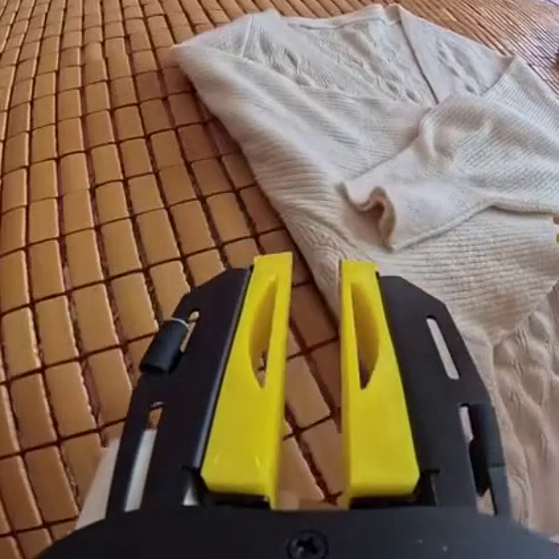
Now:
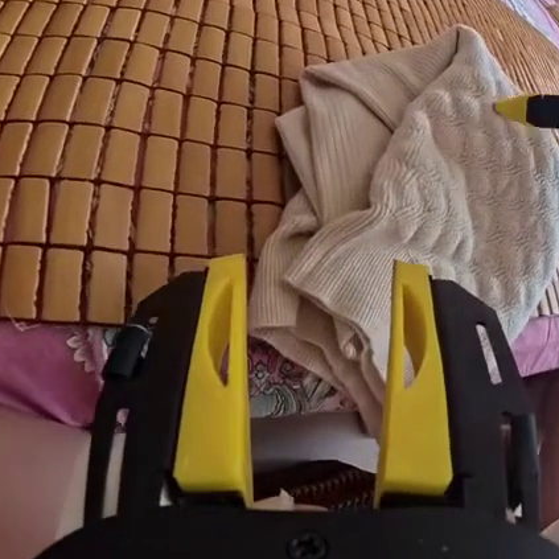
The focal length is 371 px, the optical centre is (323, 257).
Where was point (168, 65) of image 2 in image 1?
[99, 383]
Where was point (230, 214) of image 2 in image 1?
hidden
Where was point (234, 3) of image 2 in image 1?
[132, 198]
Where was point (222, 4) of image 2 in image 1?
[119, 223]
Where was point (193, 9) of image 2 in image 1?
[87, 260]
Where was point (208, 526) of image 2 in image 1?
on the gripper
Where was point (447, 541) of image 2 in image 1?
on the gripper
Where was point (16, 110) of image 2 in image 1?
out of view
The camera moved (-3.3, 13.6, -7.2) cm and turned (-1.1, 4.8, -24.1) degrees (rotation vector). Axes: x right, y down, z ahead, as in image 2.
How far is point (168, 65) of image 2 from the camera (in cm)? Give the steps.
In image 1: (99, 383)
Lens distortion: too large to triangulate
Estimated depth ≈ 22.0 cm
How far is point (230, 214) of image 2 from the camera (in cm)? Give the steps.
In image 1: hidden, so can't triangulate
Estimated depth ≈ 21.1 cm
